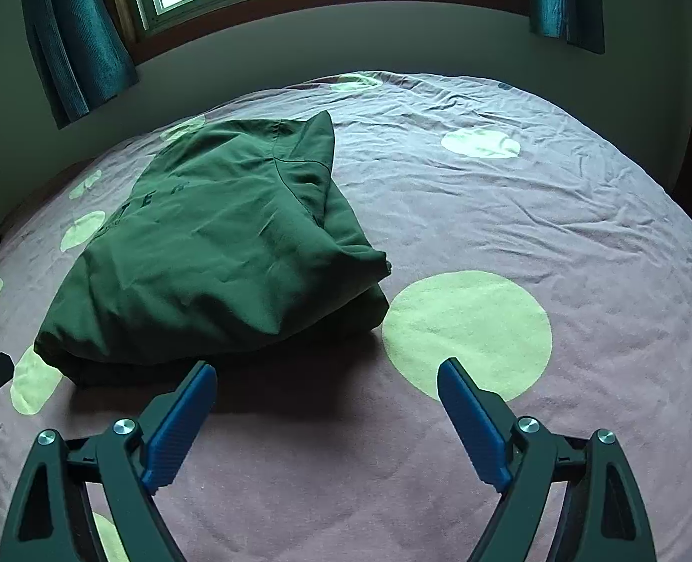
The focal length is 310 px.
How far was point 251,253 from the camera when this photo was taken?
0.164 metres

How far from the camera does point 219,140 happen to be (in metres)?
0.274

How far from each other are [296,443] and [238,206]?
0.483 feet

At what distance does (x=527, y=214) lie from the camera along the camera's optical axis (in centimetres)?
24.6

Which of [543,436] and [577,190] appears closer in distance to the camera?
[543,436]

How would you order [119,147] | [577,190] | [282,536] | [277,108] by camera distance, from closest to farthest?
1. [282,536]
2. [577,190]
3. [277,108]
4. [119,147]

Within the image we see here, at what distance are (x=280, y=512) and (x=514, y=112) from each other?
1.994 ft

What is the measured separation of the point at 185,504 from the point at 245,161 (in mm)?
246

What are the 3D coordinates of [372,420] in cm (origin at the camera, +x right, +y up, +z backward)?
(1.4, -7.1, -14.7)

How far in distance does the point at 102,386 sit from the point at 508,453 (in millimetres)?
251

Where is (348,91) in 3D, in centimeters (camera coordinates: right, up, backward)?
(0.9, 36.7, -51.8)

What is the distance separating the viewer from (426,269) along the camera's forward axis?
0.712ft

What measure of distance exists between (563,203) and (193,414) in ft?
1.128

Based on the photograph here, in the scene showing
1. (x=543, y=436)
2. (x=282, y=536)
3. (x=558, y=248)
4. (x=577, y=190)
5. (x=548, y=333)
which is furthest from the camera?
(x=577, y=190)

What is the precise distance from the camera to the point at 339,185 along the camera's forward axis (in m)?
0.308

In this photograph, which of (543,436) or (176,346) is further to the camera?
(176,346)

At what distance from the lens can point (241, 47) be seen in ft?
1.964

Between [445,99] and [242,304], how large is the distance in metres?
0.499

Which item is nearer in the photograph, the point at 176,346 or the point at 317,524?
the point at 317,524

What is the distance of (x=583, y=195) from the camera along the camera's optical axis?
0.850 ft

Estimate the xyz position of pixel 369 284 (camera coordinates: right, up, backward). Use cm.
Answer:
(1.0, -0.1, -13.3)

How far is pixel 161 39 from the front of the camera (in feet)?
1.737

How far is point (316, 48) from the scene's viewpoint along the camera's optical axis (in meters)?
0.633
